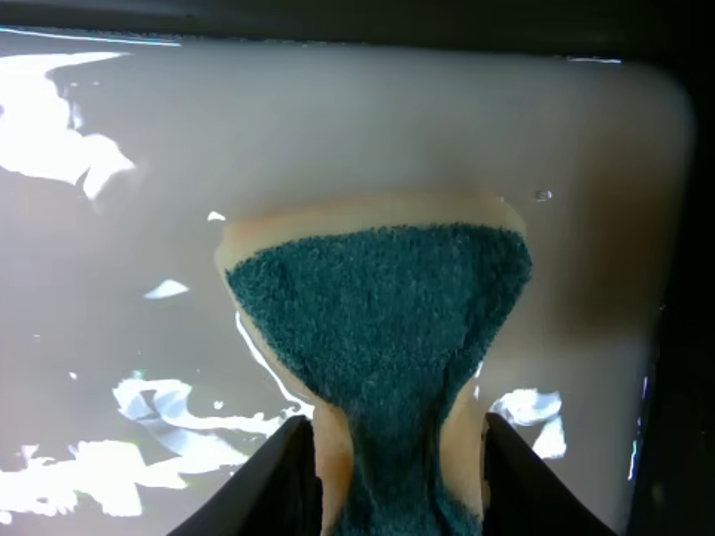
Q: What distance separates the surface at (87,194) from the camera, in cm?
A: 9.7 centimetres
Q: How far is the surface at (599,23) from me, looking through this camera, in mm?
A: 87 millimetres
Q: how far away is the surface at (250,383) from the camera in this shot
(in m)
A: 0.110 metres
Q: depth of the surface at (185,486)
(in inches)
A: 4.6 inches
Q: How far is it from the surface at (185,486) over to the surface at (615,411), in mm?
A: 107 millimetres
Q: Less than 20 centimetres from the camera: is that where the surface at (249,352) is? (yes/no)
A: Yes
